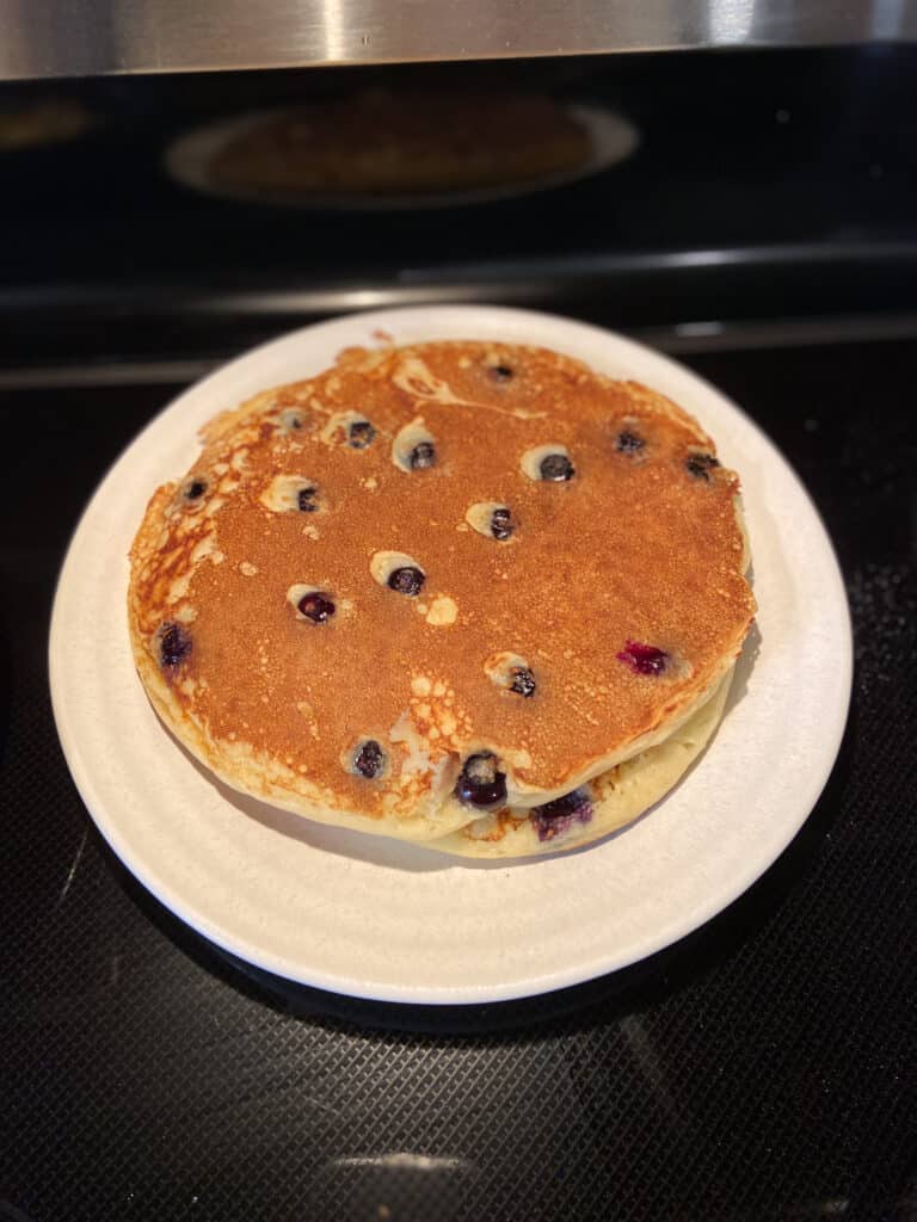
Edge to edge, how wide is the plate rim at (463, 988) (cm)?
25.6 cm
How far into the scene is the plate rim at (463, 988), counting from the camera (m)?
0.489 m
